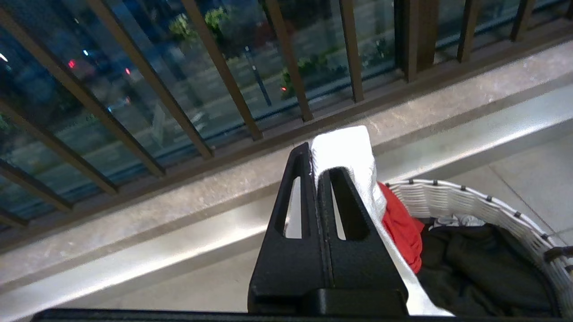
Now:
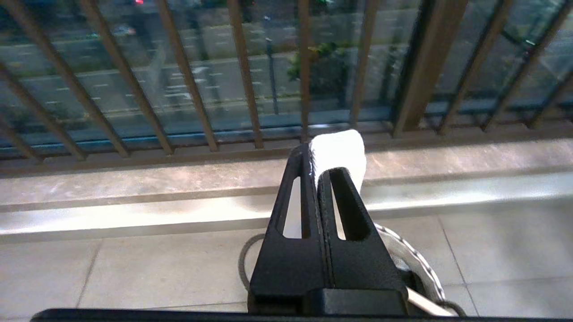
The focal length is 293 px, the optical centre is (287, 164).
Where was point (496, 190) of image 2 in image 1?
[551, 111]
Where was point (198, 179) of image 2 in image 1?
[201, 195]
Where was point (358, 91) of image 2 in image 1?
[351, 32]
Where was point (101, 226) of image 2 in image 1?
[114, 282]
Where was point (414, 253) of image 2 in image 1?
[487, 200]
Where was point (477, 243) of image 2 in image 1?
[549, 181]
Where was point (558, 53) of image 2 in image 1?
out of view
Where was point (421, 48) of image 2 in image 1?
out of view
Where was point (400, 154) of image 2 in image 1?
[422, 101]
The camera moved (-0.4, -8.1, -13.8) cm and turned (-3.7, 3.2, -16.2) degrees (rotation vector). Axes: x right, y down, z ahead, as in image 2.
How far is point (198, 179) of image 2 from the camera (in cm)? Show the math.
In image 1: (201, 195)
Lens distortion: small
Without the rotation = (201, 195) rotated by (3.7, -3.2, 16.2) degrees = (181, 149)
Disparity in y = 149 - 179 = -30 px
Pixels from centre = 149 - 164 = -15 px
Depth = (focal length × move down - pixels from centre × move ahead) / disparity = (293 × (-8.1) - (-15) × (-13.8)) / (-30) = (-2373.3 - 207) / (-30) = -2580.3 / (-30) = 86.0 cm
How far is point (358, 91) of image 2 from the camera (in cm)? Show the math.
In image 1: (351, 32)
Lens distortion: small
Without the rotation = (351, 32) rotated by (3.7, -3.2, 16.2) degrees = (373, 32)
Disparity in y = 32 - 91 = -59 px
Pixels from centre = 32 - 164 = -132 px
Depth = (focal length × move down - pixels from centre × move ahead) / disparity = (293 × (-8.1) - (-132) × (-13.8)) / (-59) = (-2373.3 - 1821.6) / (-59) = -4194.9 / (-59) = 71.1 cm
